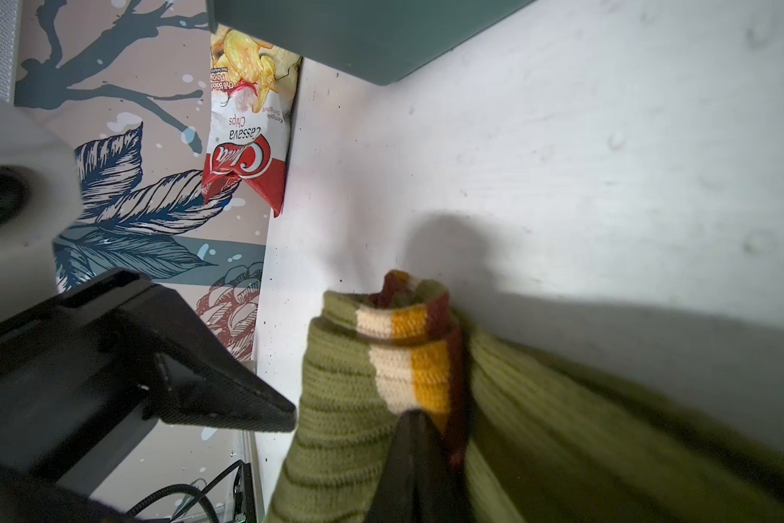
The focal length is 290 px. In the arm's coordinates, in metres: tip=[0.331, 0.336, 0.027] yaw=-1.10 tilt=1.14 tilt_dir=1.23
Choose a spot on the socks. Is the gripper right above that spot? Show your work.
Socks: pixel (344, 408)
Spot straight below the gripper: (413, 424)
Offset right in the picture ~ -0.002 m
Offset up in the picture ~ 0.007 m
Picture right, in the arm's axes = (cos(yaw), sin(yaw)) = (cos(-1.10), sin(-1.10)) = (0.454, -0.891)
Picture up, in the arm's axes = (-sin(yaw), cos(yaw)) = (0.891, 0.454)
Move = offset right * picture right + offset up * picture up = -0.002 * (0.454, -0.891) + 0.007 * (0.891, 0.454) = (0.005, 0.005) m
New position = tip + move = (0.331, 0.336) + (0.005, 0.005) = (0.336, 0.341) m
Distance to move = sqrt(0.005**2 + 0.005**2) = 0.007 m
Lined up (within 0.02 m)? 0.007 < 0.02, so yes
